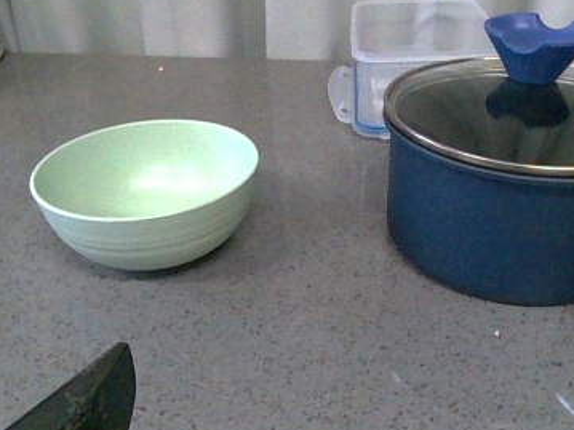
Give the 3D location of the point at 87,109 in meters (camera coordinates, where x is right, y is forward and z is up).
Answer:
(-0.195, 0.637, 0.103)

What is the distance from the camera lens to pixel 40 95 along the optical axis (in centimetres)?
68.0

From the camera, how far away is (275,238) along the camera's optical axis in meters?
0.414

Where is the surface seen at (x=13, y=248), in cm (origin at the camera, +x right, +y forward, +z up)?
(-17.5, 41.9, -2.2)

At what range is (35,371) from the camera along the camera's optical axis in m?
0.320

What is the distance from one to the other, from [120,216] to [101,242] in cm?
7.9

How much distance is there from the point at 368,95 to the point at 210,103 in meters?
0.175

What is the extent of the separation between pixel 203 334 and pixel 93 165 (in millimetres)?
148

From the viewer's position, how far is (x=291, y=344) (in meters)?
0.326

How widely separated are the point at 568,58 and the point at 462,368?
17.1cm

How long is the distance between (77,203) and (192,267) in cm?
8.2

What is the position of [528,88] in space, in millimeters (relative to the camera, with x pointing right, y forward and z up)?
(134, 345, 70)

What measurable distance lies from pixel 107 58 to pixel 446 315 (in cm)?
59.1

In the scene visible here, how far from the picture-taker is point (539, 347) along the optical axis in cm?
31.3

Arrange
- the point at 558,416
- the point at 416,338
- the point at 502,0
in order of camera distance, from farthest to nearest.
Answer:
the point at 502,0 > the point at 416,338 > the point at 558,416

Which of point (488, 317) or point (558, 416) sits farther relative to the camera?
point (488, 317)

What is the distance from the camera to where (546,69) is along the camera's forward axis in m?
0.331

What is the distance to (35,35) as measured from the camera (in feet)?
2.570

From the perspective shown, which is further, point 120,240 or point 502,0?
point 502,0

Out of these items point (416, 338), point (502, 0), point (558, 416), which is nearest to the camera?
point (558, 416)

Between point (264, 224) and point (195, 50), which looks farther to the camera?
point (195, 50)

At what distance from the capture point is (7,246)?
1.383 feet

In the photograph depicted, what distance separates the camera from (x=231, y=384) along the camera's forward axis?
0.305 m
